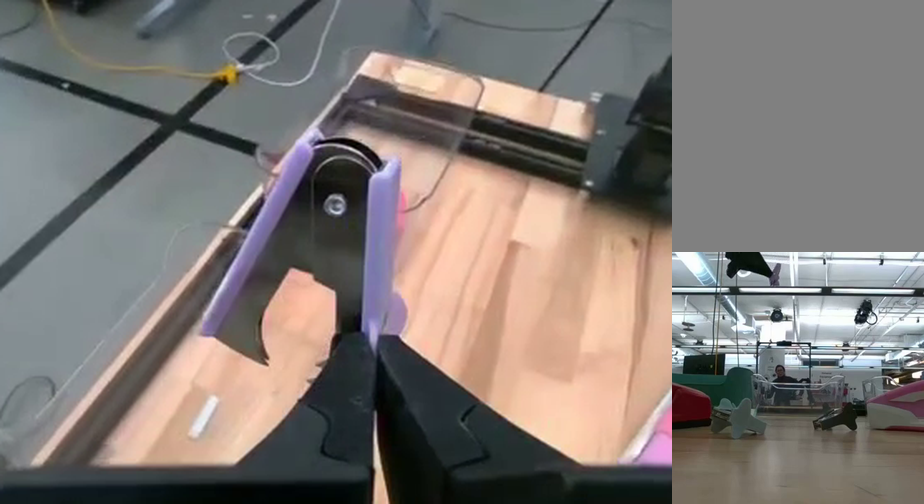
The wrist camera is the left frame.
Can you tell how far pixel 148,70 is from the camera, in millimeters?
The depth is 2342 mm.
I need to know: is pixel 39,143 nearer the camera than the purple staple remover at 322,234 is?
no
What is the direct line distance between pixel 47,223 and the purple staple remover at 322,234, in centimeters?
188.0 cm
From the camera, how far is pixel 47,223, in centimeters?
I'd estimate 172.7 cm.
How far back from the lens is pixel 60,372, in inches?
54.3 in or so.
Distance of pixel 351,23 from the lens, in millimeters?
Looks like 2655 mm.
